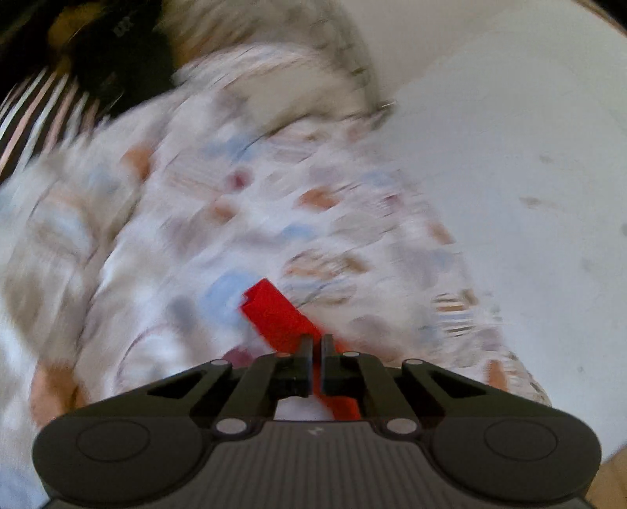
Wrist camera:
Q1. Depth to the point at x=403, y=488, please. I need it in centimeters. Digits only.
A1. 4

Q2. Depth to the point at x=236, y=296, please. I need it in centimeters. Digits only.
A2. 25

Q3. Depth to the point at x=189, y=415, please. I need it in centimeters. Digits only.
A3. 6

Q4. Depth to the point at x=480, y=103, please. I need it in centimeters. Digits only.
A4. 117

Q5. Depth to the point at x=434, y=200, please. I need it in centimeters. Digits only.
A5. 131

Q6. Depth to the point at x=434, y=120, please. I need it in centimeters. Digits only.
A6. 132

